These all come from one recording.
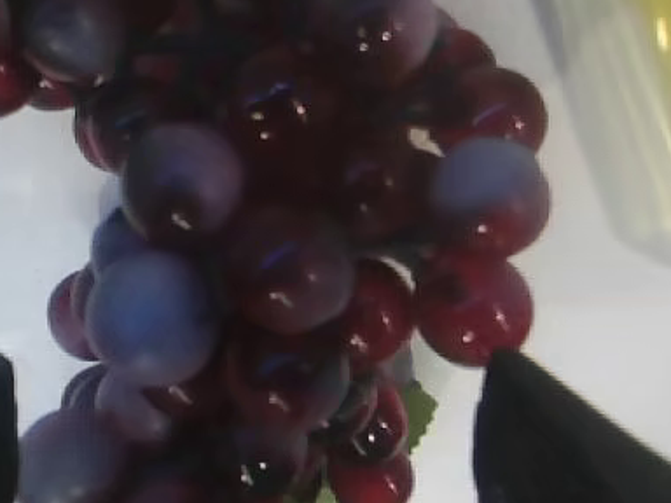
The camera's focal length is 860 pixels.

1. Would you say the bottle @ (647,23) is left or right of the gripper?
right
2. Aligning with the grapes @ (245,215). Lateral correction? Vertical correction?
right 0.0 centimeters / up 2.4 centimeters
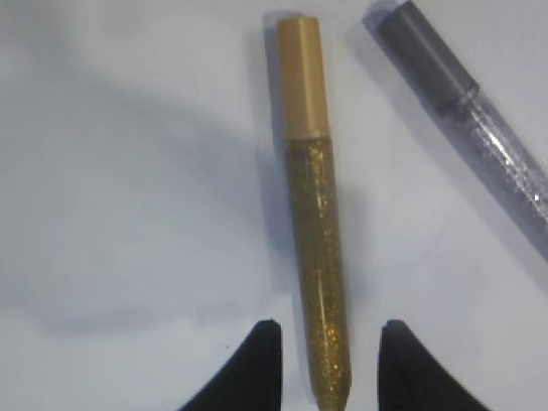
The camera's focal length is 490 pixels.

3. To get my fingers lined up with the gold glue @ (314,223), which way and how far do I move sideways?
left 0.5 centimeters
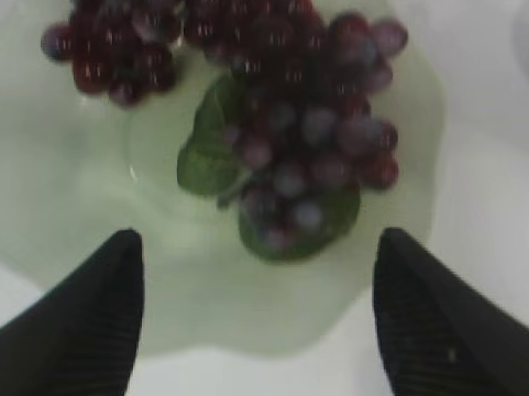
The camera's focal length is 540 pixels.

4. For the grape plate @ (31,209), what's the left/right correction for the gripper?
left 11.5 centimeters
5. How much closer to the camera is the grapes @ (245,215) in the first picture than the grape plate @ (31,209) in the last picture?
15.4 centimeters
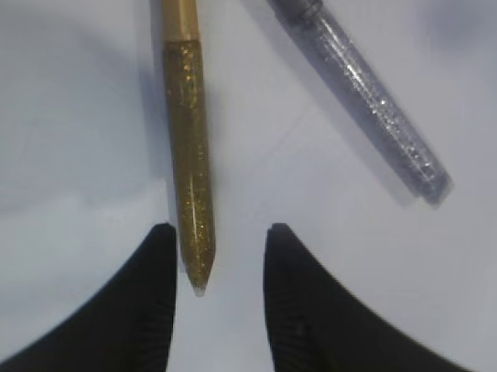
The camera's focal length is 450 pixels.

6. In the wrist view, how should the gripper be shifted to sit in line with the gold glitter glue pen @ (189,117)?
left 1.2 centimeters / up 2.2 centimeters
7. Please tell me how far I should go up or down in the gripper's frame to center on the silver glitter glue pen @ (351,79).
up 3.2 centimeters
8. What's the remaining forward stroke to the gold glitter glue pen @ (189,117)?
5.2 centimeters
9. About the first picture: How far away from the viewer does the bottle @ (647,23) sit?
17.1 centimeters
